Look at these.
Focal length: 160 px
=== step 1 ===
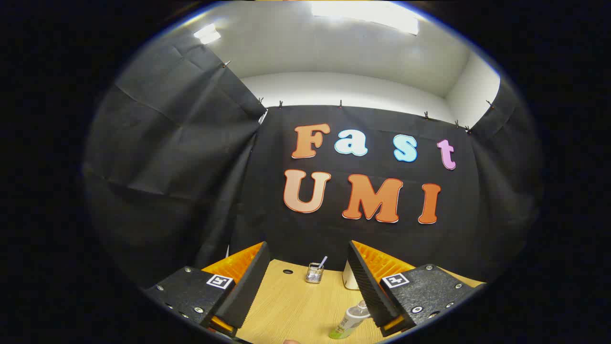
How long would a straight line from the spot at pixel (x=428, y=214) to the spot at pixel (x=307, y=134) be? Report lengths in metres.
~1.035 metres
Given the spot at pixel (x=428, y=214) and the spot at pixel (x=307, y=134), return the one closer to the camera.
the spot at pixel (x=428, y=214)
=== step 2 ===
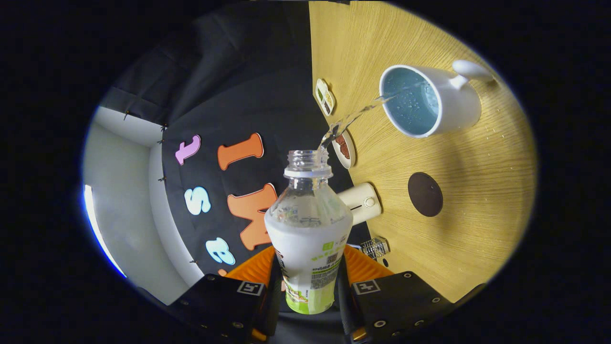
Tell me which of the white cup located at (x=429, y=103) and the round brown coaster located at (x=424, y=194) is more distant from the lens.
the round brown coaster
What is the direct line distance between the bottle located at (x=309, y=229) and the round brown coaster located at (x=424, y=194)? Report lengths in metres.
~0.269 metres
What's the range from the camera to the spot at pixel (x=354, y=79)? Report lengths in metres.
~0.308 metres
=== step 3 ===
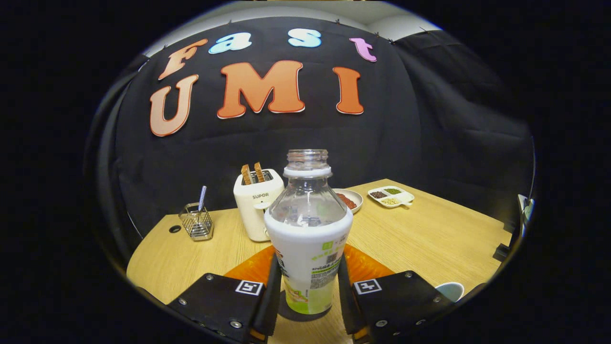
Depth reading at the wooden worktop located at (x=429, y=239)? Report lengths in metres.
~0.265 metres
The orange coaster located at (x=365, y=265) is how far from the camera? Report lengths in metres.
~0.094 metres
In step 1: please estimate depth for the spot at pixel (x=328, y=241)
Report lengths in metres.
~0.815 metres
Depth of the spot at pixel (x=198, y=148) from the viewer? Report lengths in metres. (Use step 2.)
~0.857 metres
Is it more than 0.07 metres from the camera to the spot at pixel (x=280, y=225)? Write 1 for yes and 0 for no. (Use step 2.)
1
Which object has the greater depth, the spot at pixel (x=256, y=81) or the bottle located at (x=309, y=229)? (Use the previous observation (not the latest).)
the spot at pixel (x=256, y=81)
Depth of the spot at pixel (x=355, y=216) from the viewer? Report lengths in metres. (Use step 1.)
~0.834 metres
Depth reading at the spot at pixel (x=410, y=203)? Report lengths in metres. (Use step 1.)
~0.808 metres
